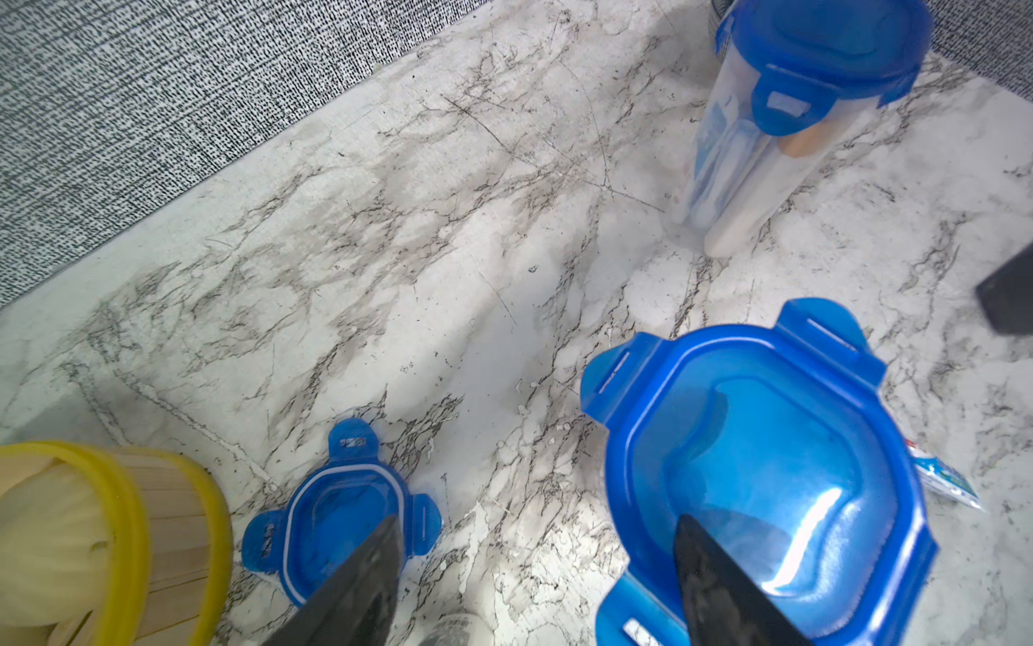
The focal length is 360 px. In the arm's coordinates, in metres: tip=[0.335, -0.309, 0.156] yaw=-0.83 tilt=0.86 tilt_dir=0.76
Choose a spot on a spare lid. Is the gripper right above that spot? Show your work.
Spare lid: at (340, 504)
Going straight down, the gripper lands at: (534, 507)
Gap right in the image ~ -0.124 m
Gap up in the image ~ 0.002 m
Image right, in the arm's axes = (cos(yaw), sin(yaw)) = (cos(-0.83), sin(-0.83)) = (0.675, -0.738)
Image up, in the arm's axes = (-sin(yaw), cos(yaw)) = (0.738, 0.675)
Move = gap right * image right + gap up * image up = -0.124 * (0.675, -0.738) + 0.002 * (0.738, 0.675) = (-0.082, 0.093) m
Goal = tip + move = (0.335, -0.309) + (-0.082, 0.093) = (0.253, -0.216) m
Length of the move = sqrt((-0.082)**2 + 0.093**2) = 0.124 m
Lined up (within 0.02 m)? 0.124 >= 0.02, so no
